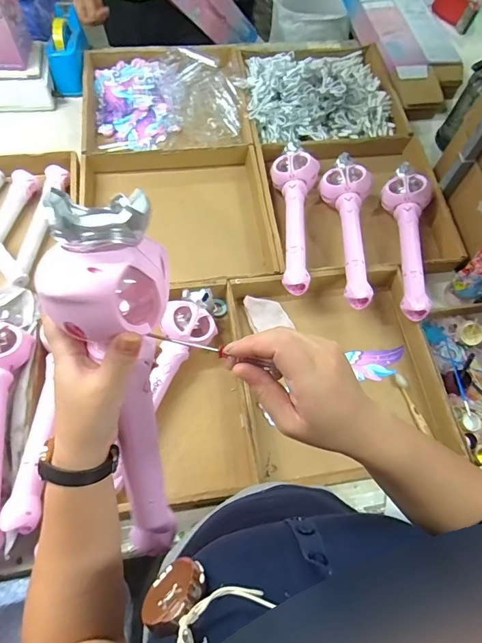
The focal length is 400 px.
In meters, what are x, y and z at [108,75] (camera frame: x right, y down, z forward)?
(-0.334, -0.618, 1.001)

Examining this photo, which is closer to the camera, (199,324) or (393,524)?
(393,524)

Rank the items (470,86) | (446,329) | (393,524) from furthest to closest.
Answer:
(470,86) > (446,329) > (393,524)

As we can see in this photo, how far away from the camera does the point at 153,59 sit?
1002 millimetres

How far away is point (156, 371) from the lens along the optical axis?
665 millimetres

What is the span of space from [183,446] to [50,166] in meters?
0.644

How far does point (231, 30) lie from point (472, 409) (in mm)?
1166

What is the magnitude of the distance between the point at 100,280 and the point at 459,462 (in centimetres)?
33.2

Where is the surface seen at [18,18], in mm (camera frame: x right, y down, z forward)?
(-485, -663, 870)

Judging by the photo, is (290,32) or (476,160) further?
(290,32)

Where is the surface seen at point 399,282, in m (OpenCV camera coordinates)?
(0.324, -0.080, 0.815)

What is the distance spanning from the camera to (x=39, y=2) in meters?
1.024

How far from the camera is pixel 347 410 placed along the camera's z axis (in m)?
0.275

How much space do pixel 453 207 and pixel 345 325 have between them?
0.399 meters

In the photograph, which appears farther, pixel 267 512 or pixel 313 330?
pixel 313 330

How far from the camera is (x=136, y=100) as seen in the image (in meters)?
0.969

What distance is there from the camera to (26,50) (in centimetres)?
91.8

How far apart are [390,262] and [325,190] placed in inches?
8.30

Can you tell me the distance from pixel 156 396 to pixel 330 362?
0.443 m

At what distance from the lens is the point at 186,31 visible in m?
1.279

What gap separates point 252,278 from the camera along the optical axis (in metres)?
0.764

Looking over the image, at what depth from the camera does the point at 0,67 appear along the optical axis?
0.896 metres

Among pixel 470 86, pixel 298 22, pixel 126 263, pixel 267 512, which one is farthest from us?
pixel 298 22
